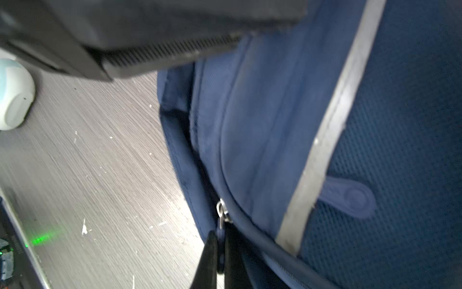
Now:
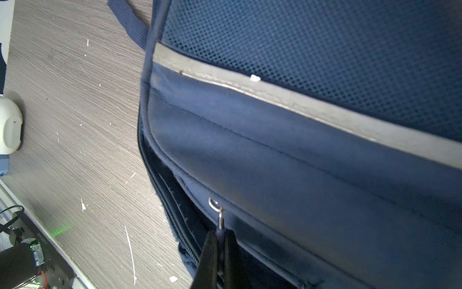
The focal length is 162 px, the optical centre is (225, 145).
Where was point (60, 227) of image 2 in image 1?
[43, 237]
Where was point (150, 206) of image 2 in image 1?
[174, 267]
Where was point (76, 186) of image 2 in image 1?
[82, 202]
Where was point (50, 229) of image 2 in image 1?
[31, 236]
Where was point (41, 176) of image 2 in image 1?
[38, 171]
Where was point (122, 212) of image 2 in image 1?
[135, 258]
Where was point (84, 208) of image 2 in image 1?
[85, 232]
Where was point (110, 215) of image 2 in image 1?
[117, 254]
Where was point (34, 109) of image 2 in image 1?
[54, 92]
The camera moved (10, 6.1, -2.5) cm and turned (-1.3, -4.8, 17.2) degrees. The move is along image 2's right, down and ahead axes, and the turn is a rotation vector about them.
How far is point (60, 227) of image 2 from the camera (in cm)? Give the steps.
In image 1: (43, 237)
Lens distortion: small, but non-square pixels can throw off triangulation
Depth ≈ 30.2 cm
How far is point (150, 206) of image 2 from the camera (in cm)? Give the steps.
In image 1: (174, 267)
Lens distortion: small, but non-square pixels can throw off triangulation
Depth ≈ 22.1 cm
